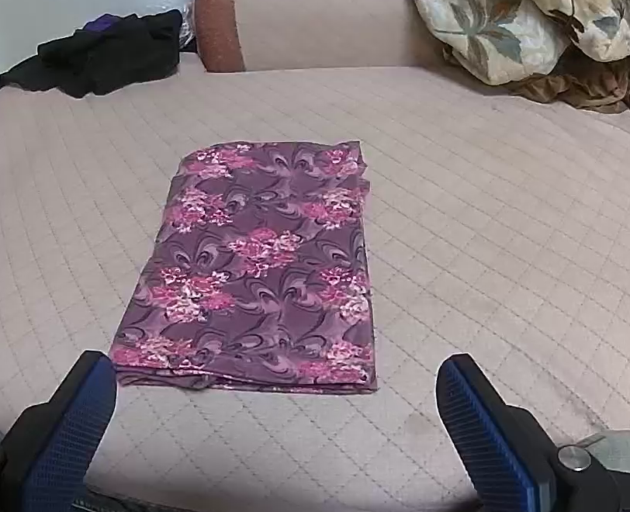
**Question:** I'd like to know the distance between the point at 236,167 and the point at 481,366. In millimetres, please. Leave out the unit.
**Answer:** 324

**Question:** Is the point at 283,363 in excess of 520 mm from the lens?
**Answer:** no

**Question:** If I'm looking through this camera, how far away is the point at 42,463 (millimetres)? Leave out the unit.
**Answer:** 70

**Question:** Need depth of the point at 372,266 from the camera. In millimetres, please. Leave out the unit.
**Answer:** 471

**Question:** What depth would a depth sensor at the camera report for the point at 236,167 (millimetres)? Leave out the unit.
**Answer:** 511

